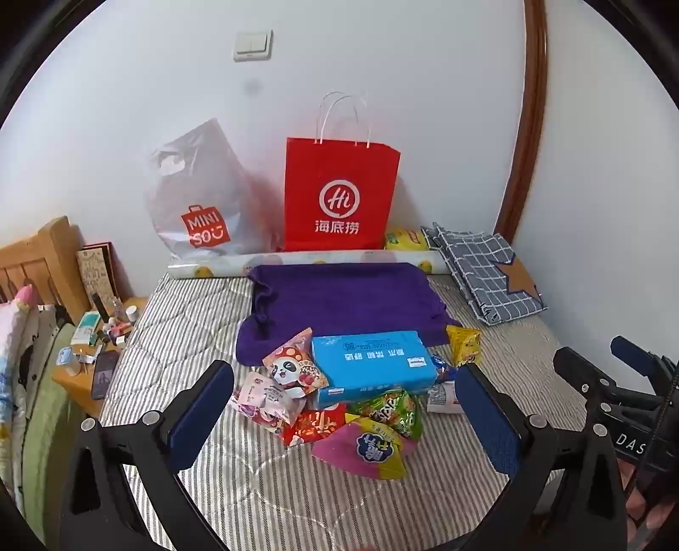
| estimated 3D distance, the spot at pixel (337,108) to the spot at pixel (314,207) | 25.9 centimetres |
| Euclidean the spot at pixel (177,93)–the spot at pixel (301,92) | 30.9 centimetres |
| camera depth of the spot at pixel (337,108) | 51.0 centimetres |
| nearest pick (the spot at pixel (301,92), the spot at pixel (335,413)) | the spot at pixel (335,413) |
